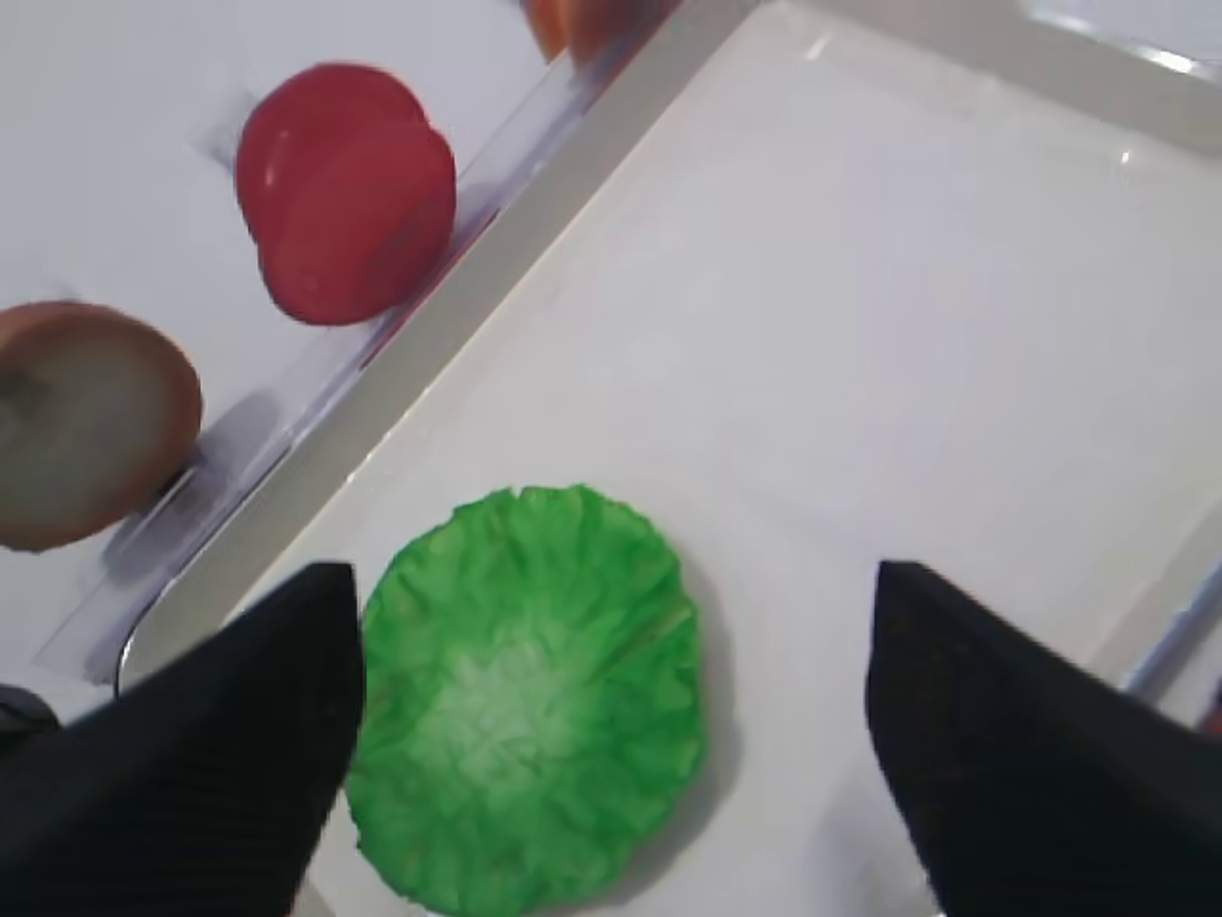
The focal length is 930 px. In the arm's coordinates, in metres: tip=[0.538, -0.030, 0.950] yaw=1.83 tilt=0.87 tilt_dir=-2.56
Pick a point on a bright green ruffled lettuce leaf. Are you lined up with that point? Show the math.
Bright green ruffled lettuce leaf: at (531, 734)
Going straight down, the gripper lands at: (816, 748)
Error right in the picture ~ -0.079 m
Error up in the picture ~ 0.004 m
Picture right, in the arm's axes = (cos(yaw), sin(yaw)) = (cos(1.83), sin(1.83)) = (-0.256, 0.967)
Picture up, in the arm's axes = (-sin(yaw), cos(yaw)) = (-0.967, -0.256)
Move = error right * picture right + error up * picture up = -0.079 * (-0.256, 0.967) + 0.004 * (-0.967, -0.256) = (0.016, -0.077) m
Goal = tip + move = (0.538, -0.030) + (0.016, -0.077) = (0.554, -0.107) m
Distance to move = sqrt(0.016**2 + (-0.077)**2) = 0.079 m
Lined up (within 0.02 m)? 0.079 >= 0.02, so no
